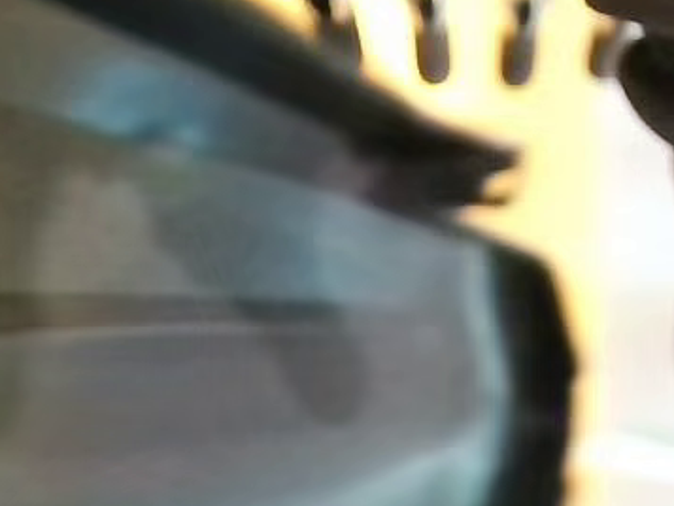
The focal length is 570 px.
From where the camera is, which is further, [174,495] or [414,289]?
[414,289]

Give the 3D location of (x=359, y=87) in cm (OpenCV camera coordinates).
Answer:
(0.6, -4.3, 14.9)

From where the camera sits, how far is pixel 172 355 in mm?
117

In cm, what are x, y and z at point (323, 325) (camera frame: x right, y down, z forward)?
(-0.3, 1.7, 14.2)

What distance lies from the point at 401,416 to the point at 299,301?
0.147ft

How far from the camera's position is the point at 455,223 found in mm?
173

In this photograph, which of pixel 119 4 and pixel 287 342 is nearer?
pixel 119 4

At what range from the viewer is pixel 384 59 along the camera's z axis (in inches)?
7.17

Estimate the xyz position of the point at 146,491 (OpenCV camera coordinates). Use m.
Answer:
(-0.031, 0.040, 0.110)

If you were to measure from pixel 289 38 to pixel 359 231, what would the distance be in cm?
5.1

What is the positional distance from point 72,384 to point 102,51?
0.059 meters

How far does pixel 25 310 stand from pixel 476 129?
0.393ft

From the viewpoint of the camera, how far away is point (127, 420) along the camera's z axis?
0.111m

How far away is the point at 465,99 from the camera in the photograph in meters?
0.167

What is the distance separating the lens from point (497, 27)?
0.609ft

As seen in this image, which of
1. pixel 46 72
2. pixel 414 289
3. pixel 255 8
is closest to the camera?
pixel 46 72

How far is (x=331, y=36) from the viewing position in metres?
0.171

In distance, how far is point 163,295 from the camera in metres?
0.118

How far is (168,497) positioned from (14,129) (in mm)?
68

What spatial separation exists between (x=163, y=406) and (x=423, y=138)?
0.305 ft

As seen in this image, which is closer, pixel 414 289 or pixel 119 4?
pixel 119 4

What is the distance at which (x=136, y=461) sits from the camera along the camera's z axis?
0.110 metres

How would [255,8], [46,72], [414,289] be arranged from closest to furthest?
[46,72] < [255,8] < [414,289]
